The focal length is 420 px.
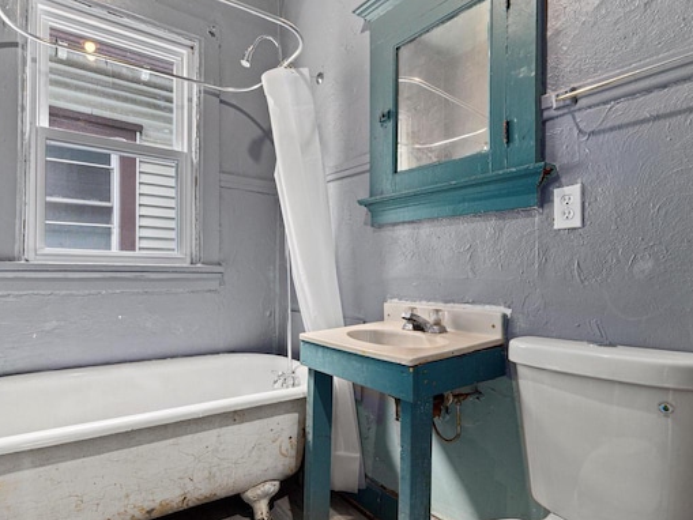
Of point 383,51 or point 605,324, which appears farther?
point 383,51

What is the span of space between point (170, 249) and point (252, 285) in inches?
19.0

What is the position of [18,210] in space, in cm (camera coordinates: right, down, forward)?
(-139, -21, 167)

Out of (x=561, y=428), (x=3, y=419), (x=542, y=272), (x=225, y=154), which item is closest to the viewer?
(x=561, y=428)

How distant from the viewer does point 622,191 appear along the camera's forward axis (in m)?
1.12

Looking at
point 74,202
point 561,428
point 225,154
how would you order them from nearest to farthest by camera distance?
point 561,428, point 74,202, point 225,154

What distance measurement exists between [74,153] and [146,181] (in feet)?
1.14

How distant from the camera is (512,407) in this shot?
1313 mm

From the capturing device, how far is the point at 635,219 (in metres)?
1.09

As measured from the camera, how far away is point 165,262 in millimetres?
2092

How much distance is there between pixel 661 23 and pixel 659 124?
0.77ft

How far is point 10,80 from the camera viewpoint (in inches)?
65.4

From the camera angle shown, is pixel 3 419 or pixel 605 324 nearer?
pixel 605 324

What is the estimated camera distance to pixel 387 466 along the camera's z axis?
1.71 meters

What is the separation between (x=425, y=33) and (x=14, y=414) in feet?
7.03

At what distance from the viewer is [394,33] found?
1.69 m

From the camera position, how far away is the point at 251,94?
2384 mm

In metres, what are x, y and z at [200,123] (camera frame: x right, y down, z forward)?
(-0.78, -0.73, 2.18)

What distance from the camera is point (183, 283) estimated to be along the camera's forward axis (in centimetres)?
211

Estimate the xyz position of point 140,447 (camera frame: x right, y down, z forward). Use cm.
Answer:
(-63, 57, 125)

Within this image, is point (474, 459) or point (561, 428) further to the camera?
point (474, 459)

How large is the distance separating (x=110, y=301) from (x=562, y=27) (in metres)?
2.02

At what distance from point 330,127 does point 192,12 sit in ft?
3.26
